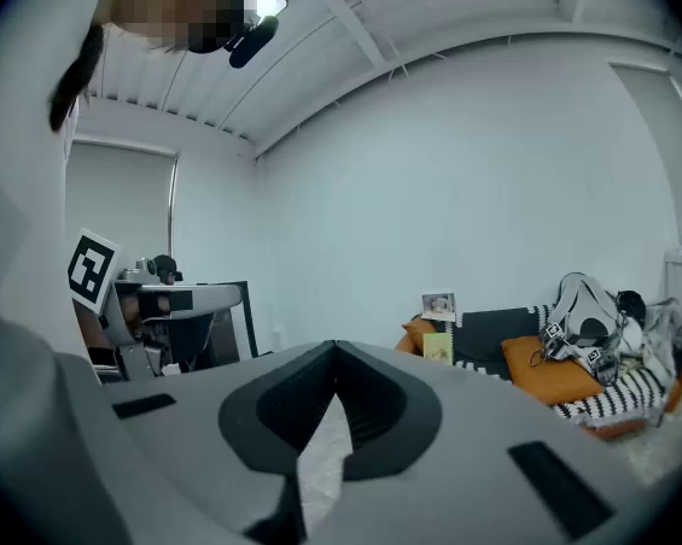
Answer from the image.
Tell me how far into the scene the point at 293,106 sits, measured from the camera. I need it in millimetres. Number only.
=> 1561
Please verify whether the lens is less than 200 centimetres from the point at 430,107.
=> Yes.
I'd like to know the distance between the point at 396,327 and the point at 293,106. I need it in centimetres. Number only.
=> 252
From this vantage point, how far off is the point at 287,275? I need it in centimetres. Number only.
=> 208
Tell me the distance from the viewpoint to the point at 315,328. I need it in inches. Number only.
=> 75
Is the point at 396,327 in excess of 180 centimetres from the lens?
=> No.
